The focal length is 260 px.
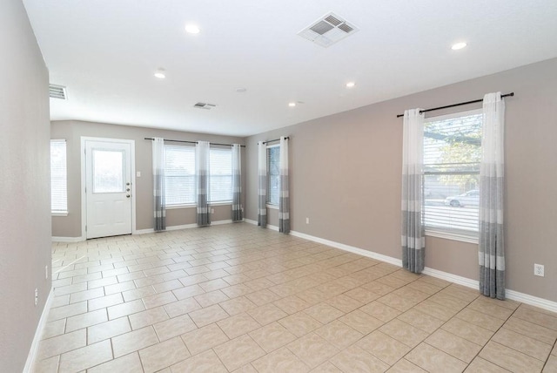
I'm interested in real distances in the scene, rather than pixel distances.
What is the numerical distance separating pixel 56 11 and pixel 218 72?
1.47 meters

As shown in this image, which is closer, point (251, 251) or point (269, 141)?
point (251, 251)

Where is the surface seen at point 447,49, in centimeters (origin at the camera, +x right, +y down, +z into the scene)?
(164, -133, 254)

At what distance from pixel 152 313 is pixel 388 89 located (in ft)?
13.1

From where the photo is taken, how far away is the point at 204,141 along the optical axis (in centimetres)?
712

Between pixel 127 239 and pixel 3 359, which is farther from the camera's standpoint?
pixel 127 239

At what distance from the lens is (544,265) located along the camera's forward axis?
2.78 metres

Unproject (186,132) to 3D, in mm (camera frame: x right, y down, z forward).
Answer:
(-2424, -1436, 6902)

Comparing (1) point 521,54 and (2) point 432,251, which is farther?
(2) point 432,251

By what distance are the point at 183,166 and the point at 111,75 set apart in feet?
12.9

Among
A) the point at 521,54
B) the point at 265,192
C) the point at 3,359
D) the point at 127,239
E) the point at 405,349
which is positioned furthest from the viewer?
the point at 265,192

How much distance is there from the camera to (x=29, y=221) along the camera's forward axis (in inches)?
80.4

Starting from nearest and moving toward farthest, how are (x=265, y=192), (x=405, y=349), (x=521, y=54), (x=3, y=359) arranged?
(x=3, y=359) → (x=405, y=349) → (x=521, y=54) → (x=265, y=192)

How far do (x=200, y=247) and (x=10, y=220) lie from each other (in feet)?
11.9

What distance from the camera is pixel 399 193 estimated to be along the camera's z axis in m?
4.04

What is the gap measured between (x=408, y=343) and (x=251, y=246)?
3.43 metres

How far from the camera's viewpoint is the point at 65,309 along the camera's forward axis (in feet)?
9.05

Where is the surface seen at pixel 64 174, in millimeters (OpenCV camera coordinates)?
(-4564, -251, 5586)

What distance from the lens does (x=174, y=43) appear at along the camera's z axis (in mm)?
2400

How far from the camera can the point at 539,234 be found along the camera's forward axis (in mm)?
2809

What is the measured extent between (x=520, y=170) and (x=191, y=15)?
3674mm

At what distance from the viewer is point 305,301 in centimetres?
296

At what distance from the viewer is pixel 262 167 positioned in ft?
22.8
